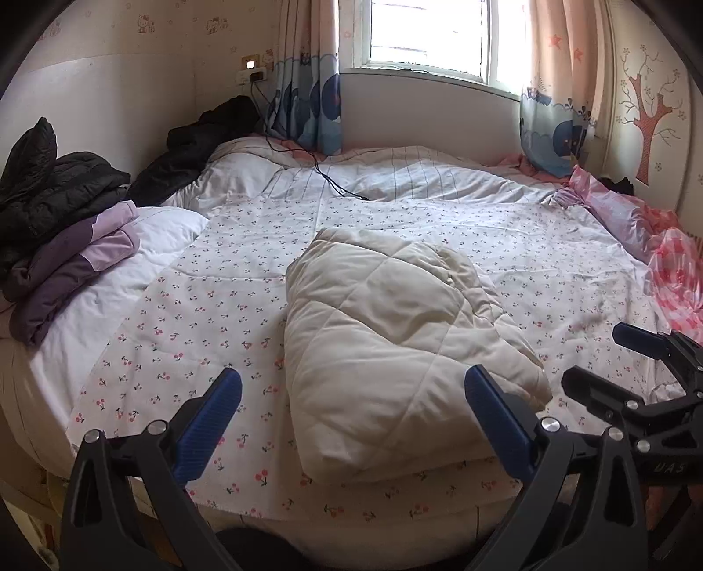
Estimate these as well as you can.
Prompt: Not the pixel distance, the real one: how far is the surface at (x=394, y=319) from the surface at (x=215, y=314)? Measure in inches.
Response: 11.8 inches

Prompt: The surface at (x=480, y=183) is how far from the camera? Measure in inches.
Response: 32.3 inches

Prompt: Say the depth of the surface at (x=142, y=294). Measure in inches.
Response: 14.0 inches

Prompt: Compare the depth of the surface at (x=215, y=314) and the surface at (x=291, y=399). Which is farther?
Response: the surface at (x=215, y=314)

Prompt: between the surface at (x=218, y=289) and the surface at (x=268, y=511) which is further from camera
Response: the surface at (x=218, y=289)

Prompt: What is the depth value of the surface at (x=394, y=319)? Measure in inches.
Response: 8.9 inches

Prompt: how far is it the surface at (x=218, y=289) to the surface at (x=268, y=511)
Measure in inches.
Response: 14.3 inches

